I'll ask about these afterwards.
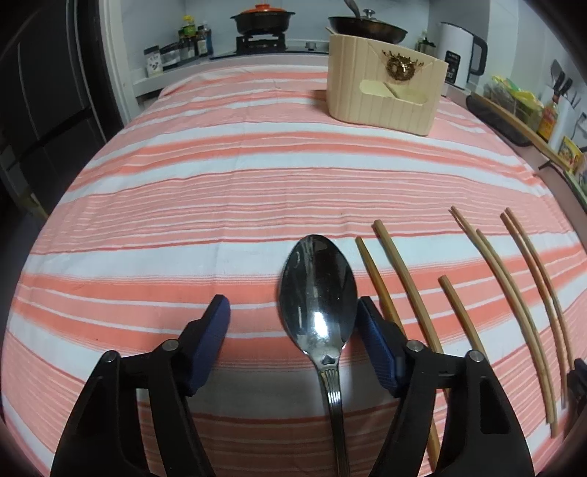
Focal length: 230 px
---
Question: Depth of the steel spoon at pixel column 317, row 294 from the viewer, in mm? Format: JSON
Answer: {"answer_mm": 108}

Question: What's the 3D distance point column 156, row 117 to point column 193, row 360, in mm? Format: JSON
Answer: {"answer_mm": 436}

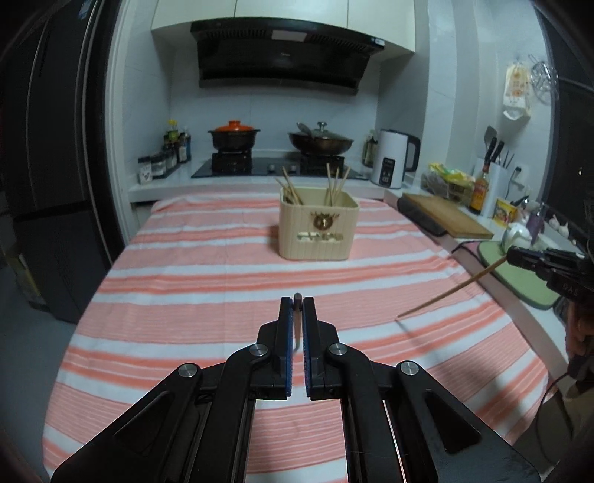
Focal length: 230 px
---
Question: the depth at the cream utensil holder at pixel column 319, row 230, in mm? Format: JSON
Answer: {"answer_mm": 462}

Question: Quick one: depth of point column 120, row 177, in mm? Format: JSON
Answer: {"answer_mm": 622}

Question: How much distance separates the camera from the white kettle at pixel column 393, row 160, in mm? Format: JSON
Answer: {"answer_mm": 824}

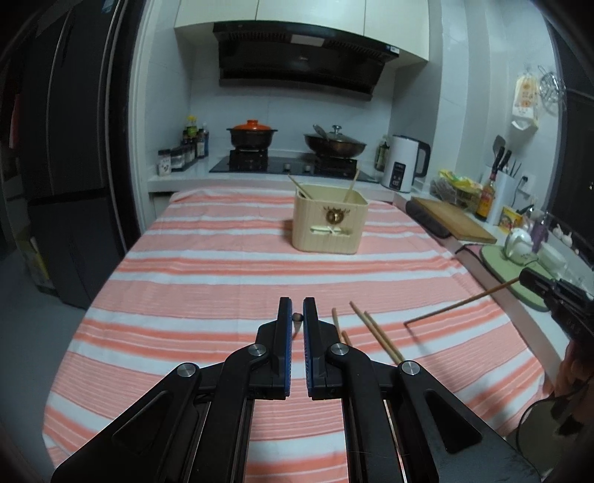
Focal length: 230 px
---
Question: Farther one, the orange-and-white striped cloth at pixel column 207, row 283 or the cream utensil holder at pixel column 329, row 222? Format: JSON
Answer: {"answer": "cream utensil holder"}

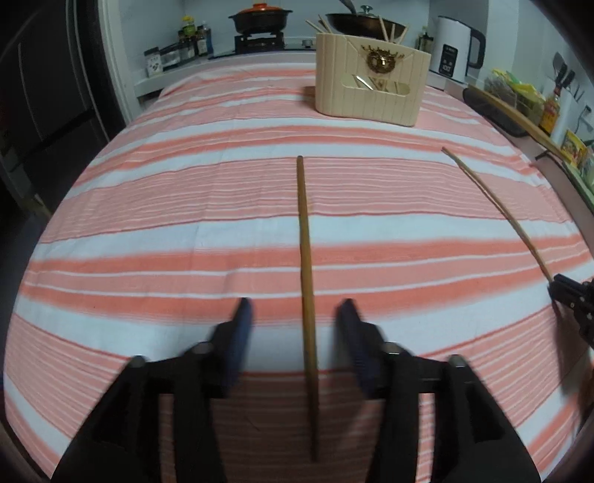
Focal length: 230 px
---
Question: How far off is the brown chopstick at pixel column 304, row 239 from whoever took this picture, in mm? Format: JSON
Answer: {"answer_mm": 155}

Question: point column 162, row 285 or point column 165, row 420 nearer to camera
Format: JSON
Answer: {"answer": "point column 165, row 420"}

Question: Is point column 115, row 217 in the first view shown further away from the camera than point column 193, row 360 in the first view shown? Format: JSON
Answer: {"answer": true}

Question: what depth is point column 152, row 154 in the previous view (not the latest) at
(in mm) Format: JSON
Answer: {"answer_mm": 765}

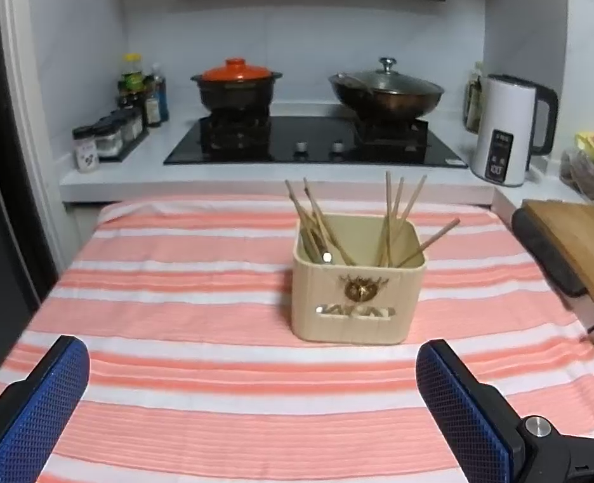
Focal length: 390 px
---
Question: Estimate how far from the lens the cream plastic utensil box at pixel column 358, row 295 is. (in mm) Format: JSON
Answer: {"answer_mm": 463}

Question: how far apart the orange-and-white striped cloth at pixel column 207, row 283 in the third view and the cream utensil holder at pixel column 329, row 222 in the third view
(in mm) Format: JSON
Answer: {"answer_mm": 281}

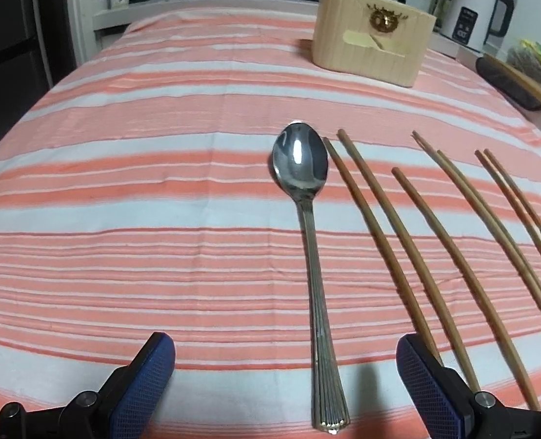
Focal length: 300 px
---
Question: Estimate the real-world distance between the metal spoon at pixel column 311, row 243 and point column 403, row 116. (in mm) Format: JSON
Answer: {"answer_mm": 232}

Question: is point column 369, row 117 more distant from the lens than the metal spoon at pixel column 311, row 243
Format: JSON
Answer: {"answer": true}

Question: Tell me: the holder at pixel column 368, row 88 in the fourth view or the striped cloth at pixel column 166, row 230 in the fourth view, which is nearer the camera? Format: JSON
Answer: {"answer": "striped cloth"}

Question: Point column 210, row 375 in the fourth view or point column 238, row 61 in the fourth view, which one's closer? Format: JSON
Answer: {"answer": "point column 210, row 375 in the fourth view"}

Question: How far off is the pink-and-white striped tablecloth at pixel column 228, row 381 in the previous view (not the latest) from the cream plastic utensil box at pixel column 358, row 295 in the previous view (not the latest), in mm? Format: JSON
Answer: {"answer_mm": 187}

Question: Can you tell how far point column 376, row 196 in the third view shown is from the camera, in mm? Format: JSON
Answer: {"answer_mm": 904}

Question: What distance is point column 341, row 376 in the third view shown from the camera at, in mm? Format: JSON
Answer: {"answer_mm": 64}

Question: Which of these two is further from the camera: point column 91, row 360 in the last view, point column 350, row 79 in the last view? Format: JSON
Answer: {"answer": "point column 350, row 79 in the last view"}

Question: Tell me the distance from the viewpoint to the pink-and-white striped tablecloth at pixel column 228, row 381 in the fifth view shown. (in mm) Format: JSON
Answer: {"answer_mm": 447}

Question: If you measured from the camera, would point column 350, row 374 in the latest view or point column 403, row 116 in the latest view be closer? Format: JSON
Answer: {"answer": "point column 350, row 374 in the latest view"}

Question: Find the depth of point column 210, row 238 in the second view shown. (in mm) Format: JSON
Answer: {"answer_mm": 546}

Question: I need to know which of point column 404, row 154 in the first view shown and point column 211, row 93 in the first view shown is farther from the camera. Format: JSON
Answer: {"answer": "point column 211, row 93 in the first view shown"}

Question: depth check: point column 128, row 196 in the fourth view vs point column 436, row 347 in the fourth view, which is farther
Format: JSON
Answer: {"answer": "point column 128, row 196 in the fourth view"}

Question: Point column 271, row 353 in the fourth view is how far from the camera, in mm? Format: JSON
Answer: {"answer_mm": 110}

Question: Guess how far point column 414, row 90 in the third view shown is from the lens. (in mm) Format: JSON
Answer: {"answer_mm": 941}

